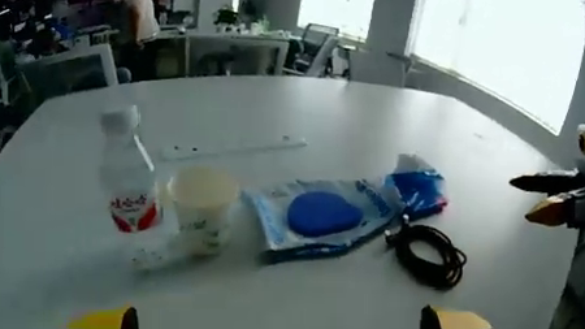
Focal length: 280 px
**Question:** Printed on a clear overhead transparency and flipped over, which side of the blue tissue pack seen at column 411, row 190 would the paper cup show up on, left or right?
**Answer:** right

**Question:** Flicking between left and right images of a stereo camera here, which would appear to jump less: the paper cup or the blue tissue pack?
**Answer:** the blue tissue pack

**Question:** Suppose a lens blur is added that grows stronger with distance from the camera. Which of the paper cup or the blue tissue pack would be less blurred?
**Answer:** the paper cup

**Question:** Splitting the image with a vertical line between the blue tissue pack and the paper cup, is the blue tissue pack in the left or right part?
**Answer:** right

